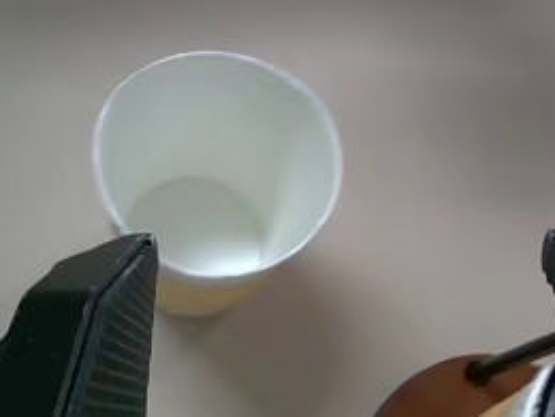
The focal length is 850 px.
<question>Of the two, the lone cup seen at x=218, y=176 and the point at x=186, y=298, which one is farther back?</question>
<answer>lone cup seen at x=218, y=176</answer>
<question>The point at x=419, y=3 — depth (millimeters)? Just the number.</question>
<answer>379</answer>
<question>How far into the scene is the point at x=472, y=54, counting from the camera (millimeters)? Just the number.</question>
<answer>375</answer>
